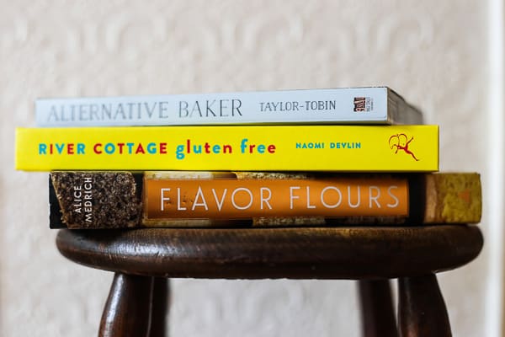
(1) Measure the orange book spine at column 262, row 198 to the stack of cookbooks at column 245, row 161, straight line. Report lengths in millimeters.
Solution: 25
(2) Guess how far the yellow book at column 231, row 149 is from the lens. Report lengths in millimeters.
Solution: 553
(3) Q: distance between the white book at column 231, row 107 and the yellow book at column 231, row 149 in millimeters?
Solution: 27
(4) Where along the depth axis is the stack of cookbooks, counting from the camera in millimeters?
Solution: 551
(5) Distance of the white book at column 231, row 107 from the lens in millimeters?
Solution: 562
